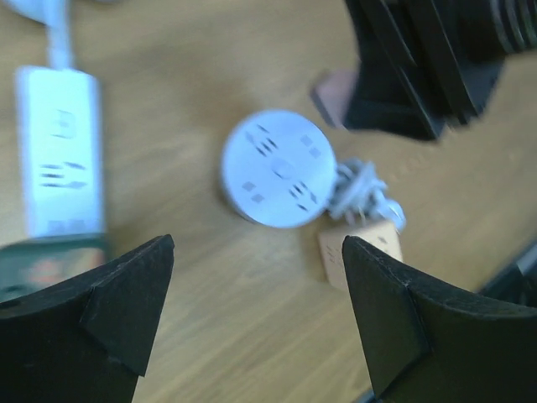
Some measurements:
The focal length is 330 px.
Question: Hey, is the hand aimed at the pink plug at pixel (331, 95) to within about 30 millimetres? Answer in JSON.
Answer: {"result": false}

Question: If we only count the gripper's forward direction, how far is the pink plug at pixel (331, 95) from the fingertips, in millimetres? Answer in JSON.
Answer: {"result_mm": 133}

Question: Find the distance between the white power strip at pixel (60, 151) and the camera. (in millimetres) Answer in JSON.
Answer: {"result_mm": 226}

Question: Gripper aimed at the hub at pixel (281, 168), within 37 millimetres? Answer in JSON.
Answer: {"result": false}

